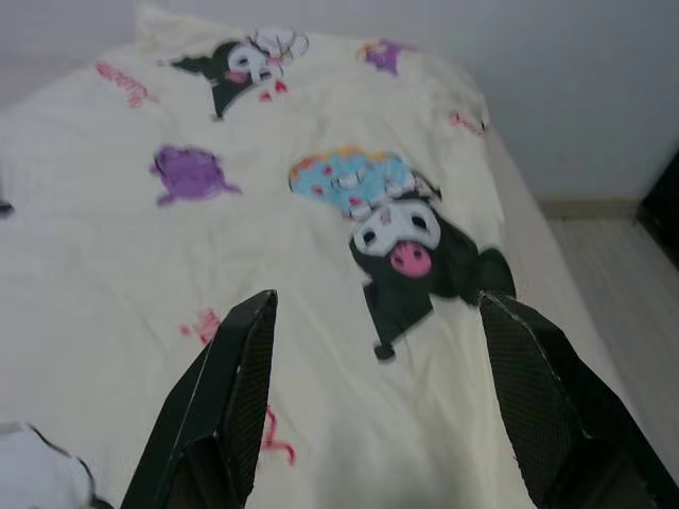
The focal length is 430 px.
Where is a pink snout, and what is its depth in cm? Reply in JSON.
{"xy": [411, 260], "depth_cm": 43.0}
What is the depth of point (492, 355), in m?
0.107
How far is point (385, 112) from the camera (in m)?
0.625
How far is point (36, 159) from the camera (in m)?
0.504
